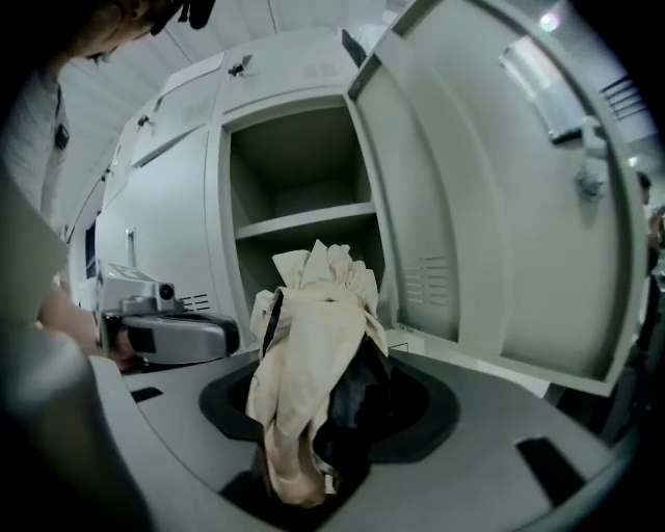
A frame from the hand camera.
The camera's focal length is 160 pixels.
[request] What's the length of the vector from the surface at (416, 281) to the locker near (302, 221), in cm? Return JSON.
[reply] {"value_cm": 20.4}
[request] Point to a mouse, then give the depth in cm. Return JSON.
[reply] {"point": null, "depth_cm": null}
